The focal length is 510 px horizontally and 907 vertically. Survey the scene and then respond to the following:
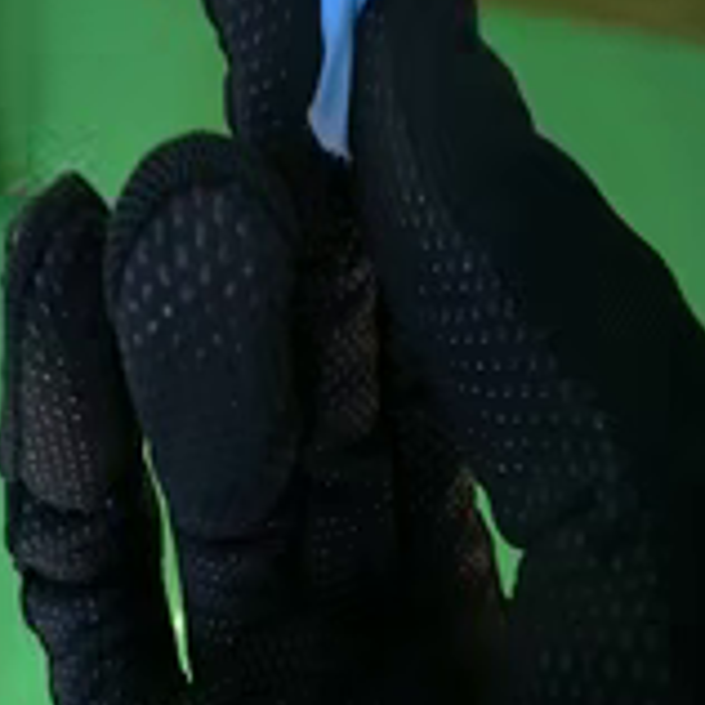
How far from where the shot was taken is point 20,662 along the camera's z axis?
68.0cm

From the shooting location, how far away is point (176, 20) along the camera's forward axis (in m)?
0.673

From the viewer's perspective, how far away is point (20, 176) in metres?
0.647

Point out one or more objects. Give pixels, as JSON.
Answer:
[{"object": "light blue strip", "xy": [345, 24]}]

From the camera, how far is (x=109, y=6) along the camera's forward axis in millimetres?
655

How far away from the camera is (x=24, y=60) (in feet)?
2.100

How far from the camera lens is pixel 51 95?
0.649m

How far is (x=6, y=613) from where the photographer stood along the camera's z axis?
673 mm

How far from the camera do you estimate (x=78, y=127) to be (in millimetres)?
657
